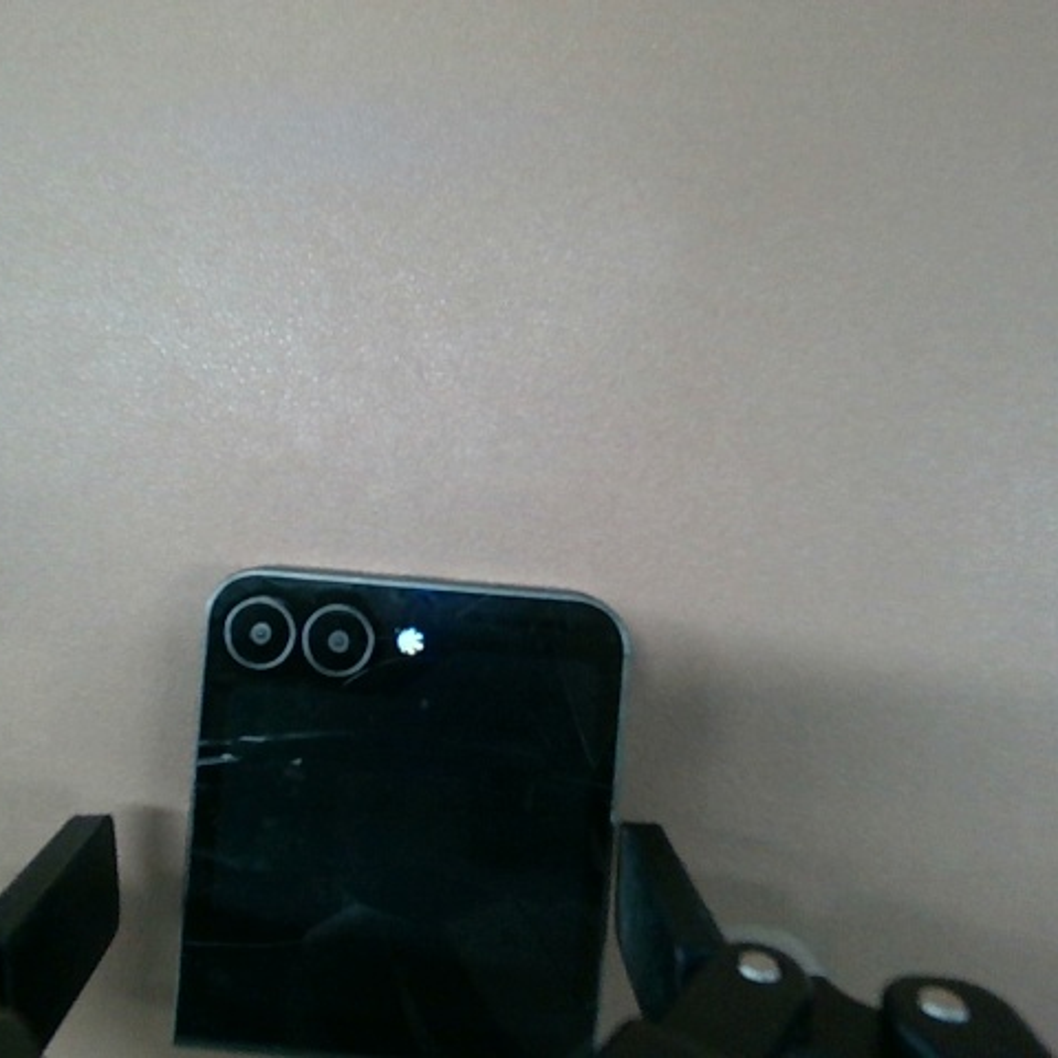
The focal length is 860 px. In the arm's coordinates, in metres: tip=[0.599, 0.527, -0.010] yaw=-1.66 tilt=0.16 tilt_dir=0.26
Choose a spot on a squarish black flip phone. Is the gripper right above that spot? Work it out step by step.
Squarish black flip phone: at (404, 816)
Where the gripper would land: (374, 842)
Offset right in the image ≈ 0.008 m
Offset up in the image ≈ 0.012 m
Image right, in the arm's axes = (cos(yaw), sin(yaw)) = (cos(-1.66), sin(-1.66)) = (-0.089, -0.996)
Image up, in the arm's axes = (-sin(yaw), cos(yaw)) = (0.996, -0.089)
Move = offset right × image right + offset up × image up = 0.008 × (-0.089, -0.996) + 0.012 × (0.996, -0.089) = (0.011, -0.009) m
Target = tip + move = (0.599, 0.527) + (0.011, -0.009) = (0.610, 0.518) m
Distance to move = √(0.011² + (-0.009)²) = 0.014 m
Lined up (within 0.02 m)? 0.014 < 0.02, so yes
